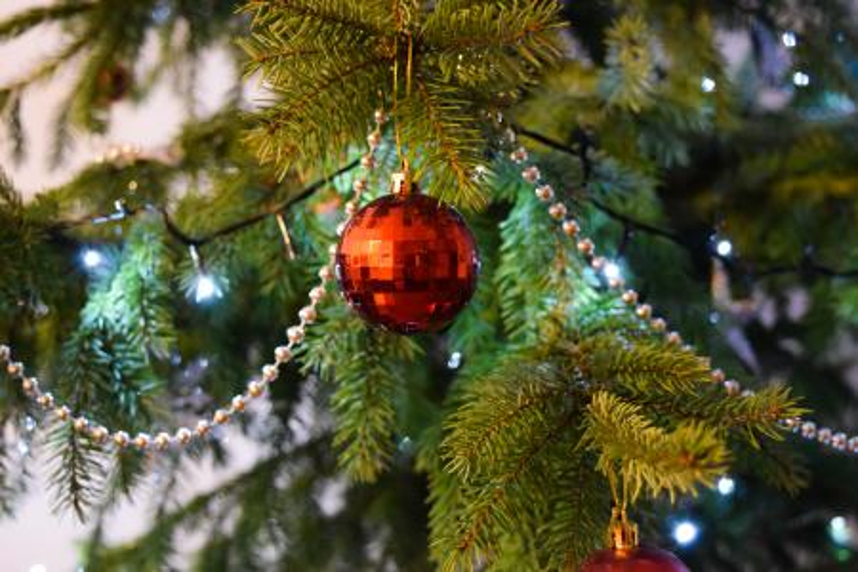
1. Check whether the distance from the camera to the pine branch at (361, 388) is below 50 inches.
Yes
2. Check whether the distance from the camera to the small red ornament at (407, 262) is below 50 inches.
Yes
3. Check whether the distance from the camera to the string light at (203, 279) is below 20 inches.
No
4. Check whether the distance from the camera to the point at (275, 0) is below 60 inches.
Yes
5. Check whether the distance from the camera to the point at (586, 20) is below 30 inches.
No
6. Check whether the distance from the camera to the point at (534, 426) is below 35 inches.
Yes
